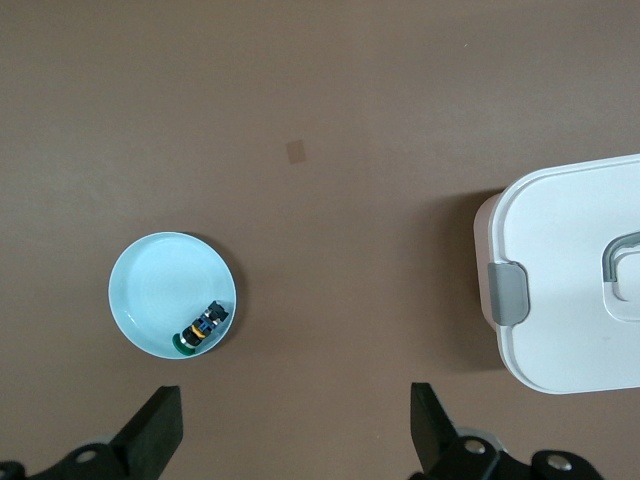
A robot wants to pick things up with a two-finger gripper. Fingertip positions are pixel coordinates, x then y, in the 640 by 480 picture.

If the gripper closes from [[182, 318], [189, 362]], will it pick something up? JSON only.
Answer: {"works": true}

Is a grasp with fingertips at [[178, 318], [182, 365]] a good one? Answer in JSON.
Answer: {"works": true}

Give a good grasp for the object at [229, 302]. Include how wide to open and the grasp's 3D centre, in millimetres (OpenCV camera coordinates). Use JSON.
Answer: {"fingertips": [[187, 317], [209, 355]], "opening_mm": 64, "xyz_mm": [-181, 134, 563]}

